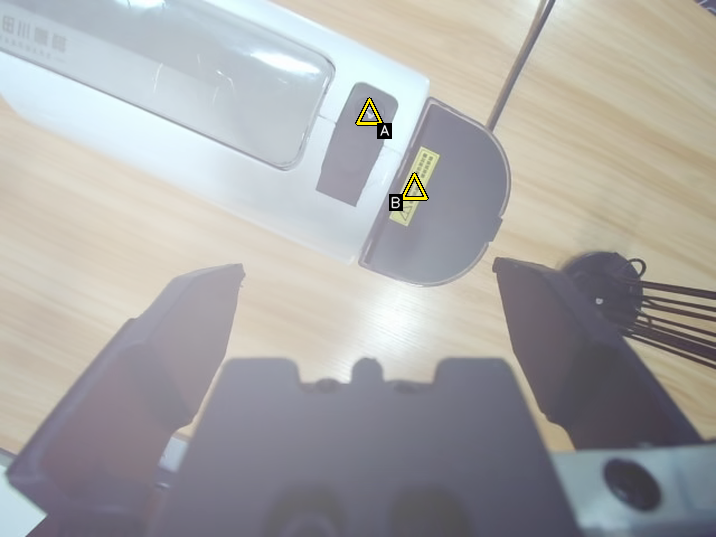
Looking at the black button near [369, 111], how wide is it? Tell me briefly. 0.5 in or so.
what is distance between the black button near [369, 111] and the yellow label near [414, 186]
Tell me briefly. approx 2.6 in
